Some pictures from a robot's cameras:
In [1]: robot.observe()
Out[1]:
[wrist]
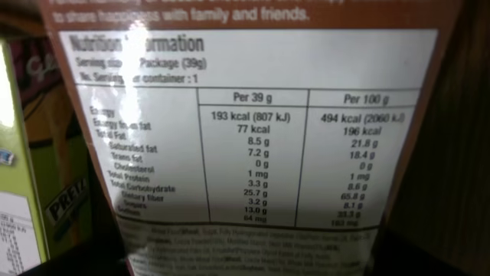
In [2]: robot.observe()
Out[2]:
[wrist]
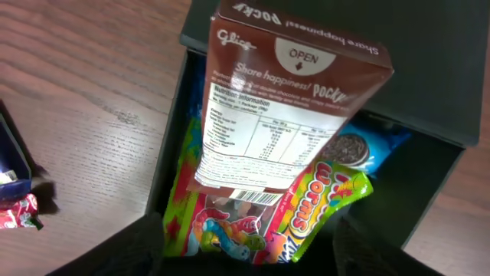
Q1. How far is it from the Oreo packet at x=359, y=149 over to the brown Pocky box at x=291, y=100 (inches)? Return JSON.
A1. {"result_in": 4.5}

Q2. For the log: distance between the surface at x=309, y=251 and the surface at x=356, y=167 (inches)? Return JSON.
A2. {"result_in": 4.0}

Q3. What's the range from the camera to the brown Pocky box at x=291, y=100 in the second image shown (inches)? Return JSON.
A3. {"result_in": 4.3}

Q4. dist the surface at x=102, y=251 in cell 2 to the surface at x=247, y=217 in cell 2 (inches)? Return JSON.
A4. {"result_in": 6.9}

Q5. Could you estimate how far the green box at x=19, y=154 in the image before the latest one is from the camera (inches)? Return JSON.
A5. {"result_in": 2.6}

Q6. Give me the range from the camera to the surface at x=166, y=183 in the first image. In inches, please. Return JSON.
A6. {"result_in": 2.4}

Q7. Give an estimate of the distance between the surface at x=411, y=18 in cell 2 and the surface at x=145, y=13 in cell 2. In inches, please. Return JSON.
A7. {"result_in": 7.6}

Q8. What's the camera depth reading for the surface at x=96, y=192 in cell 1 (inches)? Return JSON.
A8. {"result_in": 4.0}

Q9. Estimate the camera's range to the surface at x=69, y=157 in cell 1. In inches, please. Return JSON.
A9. {"result_in": 3.3}

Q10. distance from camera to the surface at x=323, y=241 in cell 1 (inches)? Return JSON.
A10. {"result_in": 2.6}

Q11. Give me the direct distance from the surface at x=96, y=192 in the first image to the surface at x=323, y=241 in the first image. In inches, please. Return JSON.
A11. {"result_in": 3.5}

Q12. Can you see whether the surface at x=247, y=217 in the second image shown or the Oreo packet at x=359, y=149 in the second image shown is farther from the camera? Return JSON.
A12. {"result": "surface at x=247, y=217 in the second image shown"}

